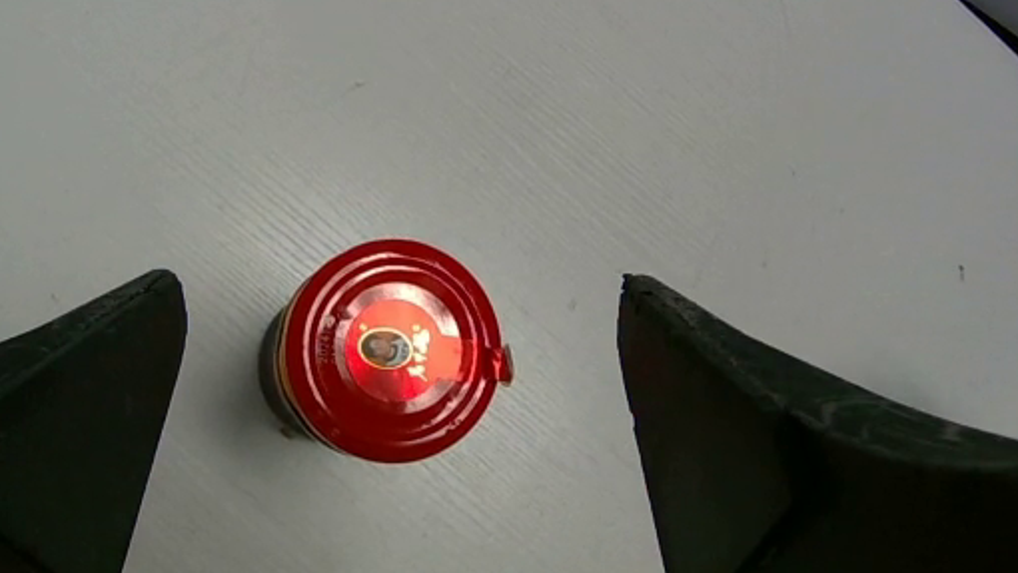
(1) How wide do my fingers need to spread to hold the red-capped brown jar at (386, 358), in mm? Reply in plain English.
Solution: To grasp the red-capped brown jar at (386, 358), the gripper must open about 67 millimetres.
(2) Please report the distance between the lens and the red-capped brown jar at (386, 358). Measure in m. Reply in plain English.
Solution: The depth of the red-capped brown jar at (386, 358) is 0.228 metres.
